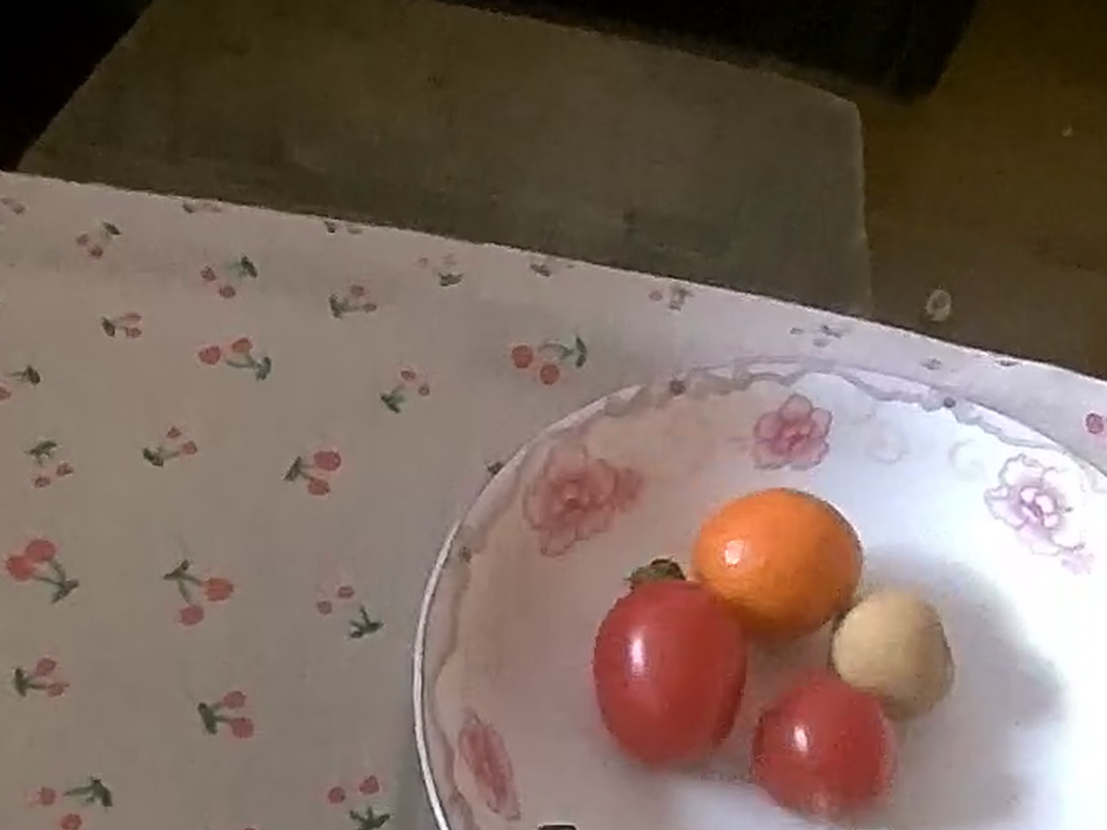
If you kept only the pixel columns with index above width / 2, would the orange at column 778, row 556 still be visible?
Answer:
yes
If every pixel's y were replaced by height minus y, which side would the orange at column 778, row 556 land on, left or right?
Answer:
right
